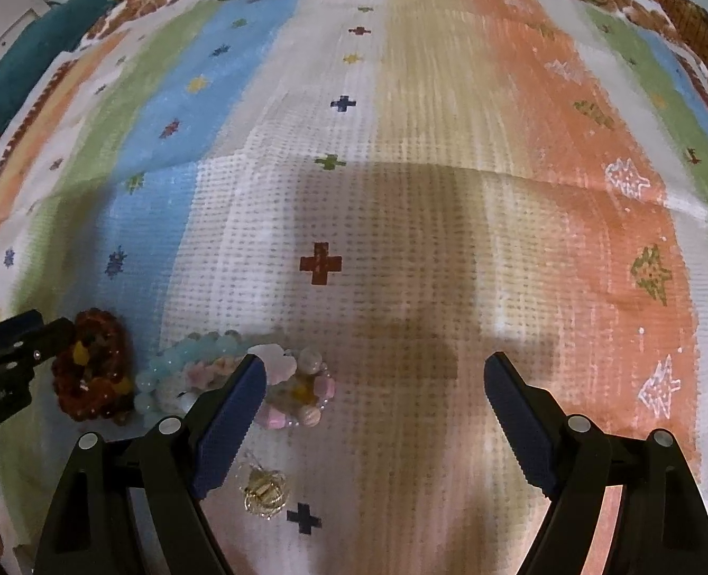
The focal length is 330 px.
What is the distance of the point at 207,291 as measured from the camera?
15.1 centimetres

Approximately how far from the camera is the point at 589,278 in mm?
134

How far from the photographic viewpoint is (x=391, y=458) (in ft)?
0.388

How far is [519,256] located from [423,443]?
3.78 inches

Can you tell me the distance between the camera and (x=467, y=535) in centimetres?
10.2

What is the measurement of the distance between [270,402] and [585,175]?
214 millimetres

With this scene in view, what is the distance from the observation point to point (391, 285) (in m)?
0.142

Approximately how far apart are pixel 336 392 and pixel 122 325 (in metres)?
0.130

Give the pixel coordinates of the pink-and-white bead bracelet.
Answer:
[302,386]

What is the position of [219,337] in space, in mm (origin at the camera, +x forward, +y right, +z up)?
(143, -63, -24)

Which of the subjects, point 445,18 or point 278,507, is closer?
point 278,507

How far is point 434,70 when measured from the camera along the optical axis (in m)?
0.194

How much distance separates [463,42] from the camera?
0.685 feet

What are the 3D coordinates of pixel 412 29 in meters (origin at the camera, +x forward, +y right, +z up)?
(0.219, 0.047, 0.230)

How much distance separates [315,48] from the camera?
8.58 inches

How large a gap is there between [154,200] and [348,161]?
0.423 ft

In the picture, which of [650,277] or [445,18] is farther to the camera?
[445,18]
